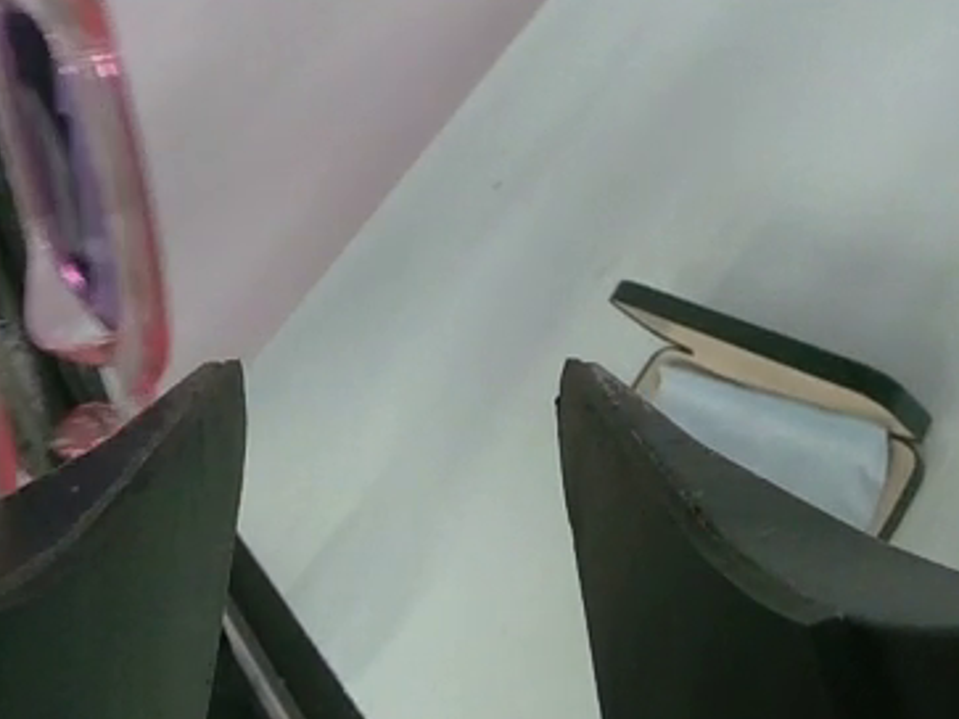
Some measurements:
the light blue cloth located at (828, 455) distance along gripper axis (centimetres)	17.0
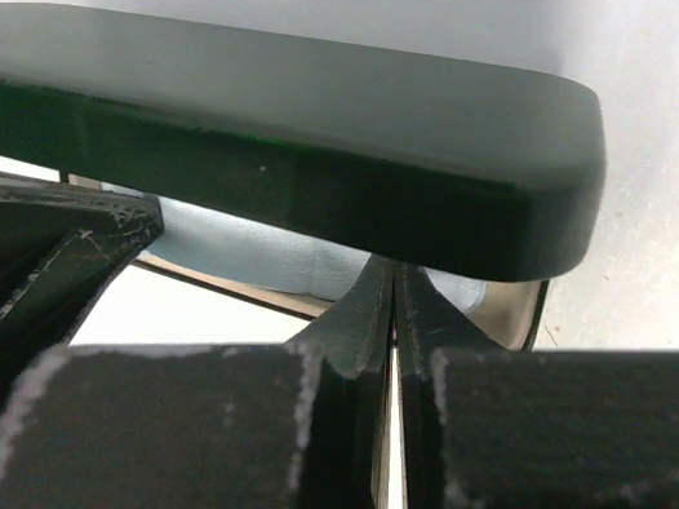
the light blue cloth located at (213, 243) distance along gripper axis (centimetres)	1.8
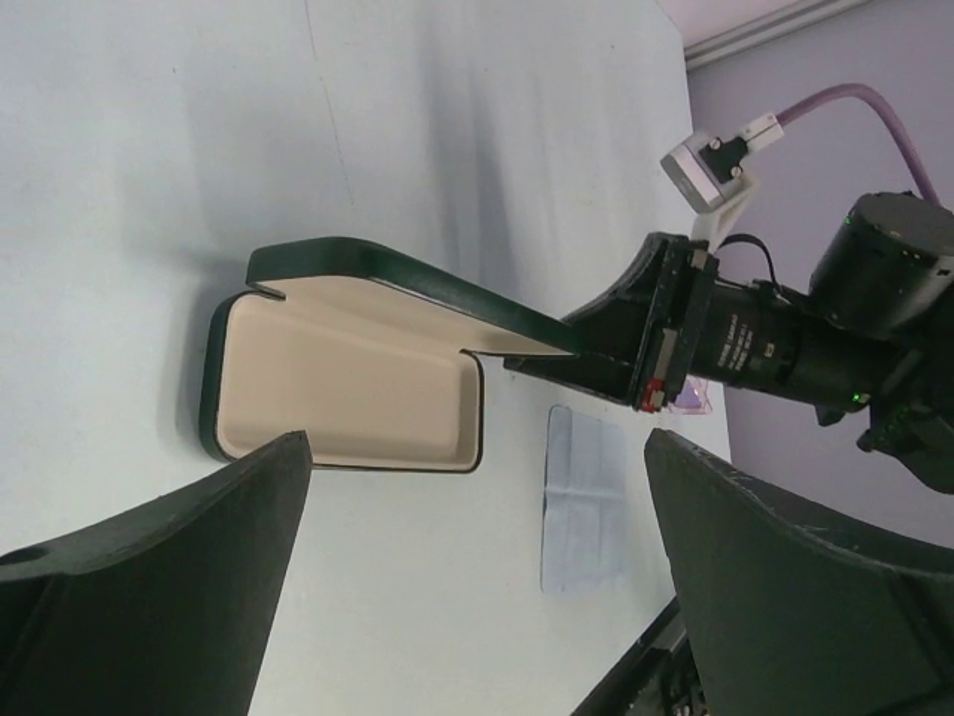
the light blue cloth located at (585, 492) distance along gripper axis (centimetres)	13.3
